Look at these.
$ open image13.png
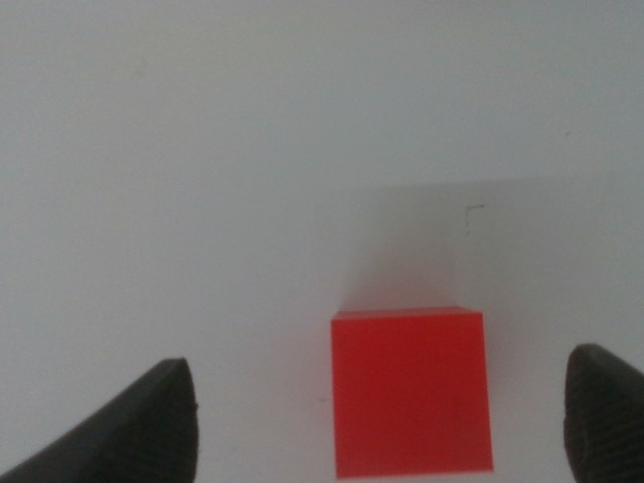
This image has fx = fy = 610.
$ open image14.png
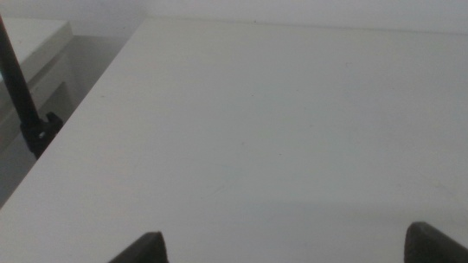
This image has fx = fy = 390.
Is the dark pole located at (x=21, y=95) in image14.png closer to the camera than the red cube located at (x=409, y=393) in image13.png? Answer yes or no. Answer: No
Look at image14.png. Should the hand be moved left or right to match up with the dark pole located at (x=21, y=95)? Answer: Left
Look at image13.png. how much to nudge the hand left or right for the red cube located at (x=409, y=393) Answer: Right by 0.010m
